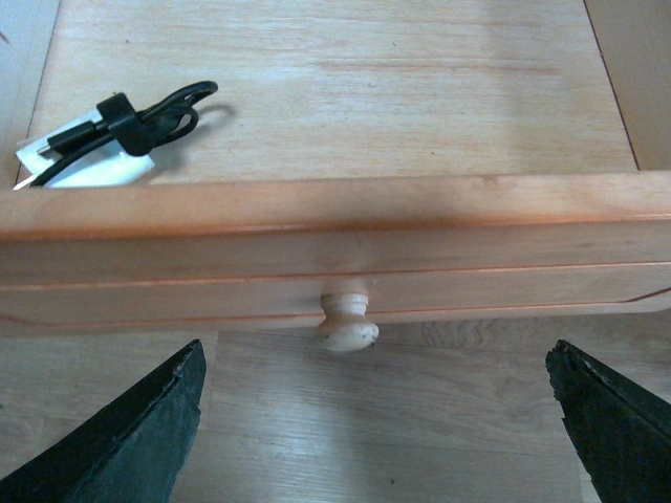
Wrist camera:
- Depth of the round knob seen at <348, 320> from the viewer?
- 6.1in
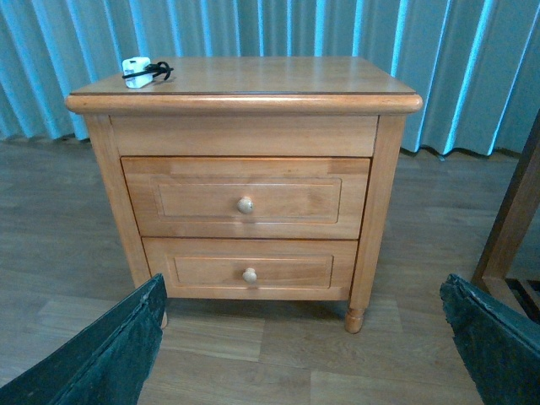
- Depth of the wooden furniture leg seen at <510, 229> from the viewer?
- 27.5in
